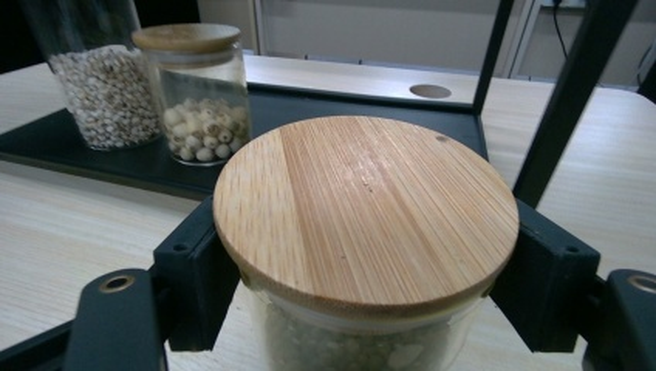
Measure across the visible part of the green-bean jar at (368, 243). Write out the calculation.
Actual span ≈ 5.7 cm
Edges: (223, 243), (514, 243)
Span in the image = 514 − 223 = 291 px
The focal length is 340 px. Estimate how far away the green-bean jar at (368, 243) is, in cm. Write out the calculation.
Depth = focal length × actual span ÷ span in the image = 340 × 5.7 ÷ 291 = 6.7 cm
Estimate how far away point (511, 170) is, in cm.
29.4
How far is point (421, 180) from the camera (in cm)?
8.3
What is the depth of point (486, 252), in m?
0.06
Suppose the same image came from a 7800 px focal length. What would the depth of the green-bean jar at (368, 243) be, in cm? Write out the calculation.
Depth = focal length × actual span ÷ span in the image = 7800 × 5.7 ÷ 291 = 152.8 cm
